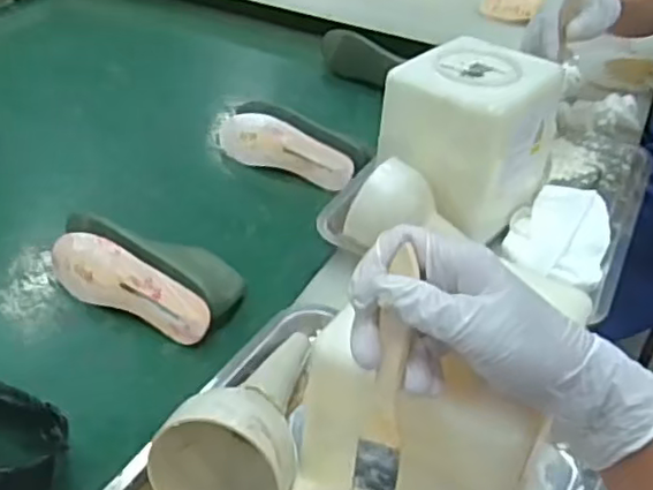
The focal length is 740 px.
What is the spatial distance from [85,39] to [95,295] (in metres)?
0.711

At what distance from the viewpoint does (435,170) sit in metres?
0.717

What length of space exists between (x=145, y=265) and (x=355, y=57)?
1.977 ft

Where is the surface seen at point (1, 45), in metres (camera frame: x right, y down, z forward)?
(-0.538, -0.330, 1.216)

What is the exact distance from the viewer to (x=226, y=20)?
136.5 cm

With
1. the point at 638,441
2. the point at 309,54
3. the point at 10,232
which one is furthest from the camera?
the point at 309,54

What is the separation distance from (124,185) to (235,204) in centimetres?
15.9

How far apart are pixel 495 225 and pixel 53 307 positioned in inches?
17.74

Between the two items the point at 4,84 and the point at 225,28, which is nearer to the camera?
the point at 4,84

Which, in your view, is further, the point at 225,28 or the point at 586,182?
the point at 225,28

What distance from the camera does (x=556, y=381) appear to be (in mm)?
347

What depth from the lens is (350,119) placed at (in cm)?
113.4

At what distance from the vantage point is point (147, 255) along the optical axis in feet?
2.311

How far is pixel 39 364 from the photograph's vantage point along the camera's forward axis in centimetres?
68.0

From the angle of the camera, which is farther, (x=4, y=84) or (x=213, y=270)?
(x=4, y=84)

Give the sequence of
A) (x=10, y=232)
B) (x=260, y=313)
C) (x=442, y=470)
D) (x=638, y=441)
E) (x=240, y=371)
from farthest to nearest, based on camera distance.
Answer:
(x=10, y=232) > (x=260, y=313) > (x=240, y=371) > (x=442, y=470) > (x=638, y=441)

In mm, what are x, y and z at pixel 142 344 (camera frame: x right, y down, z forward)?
(-175, 94, 697)

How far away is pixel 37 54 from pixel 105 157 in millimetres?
334

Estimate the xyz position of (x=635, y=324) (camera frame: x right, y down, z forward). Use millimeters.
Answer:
(482, 124, 1165)

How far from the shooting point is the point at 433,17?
4.214 ft

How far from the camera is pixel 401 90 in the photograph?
72.1 centimetres

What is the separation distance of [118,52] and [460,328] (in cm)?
107.6

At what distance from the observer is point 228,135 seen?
0.971 meters
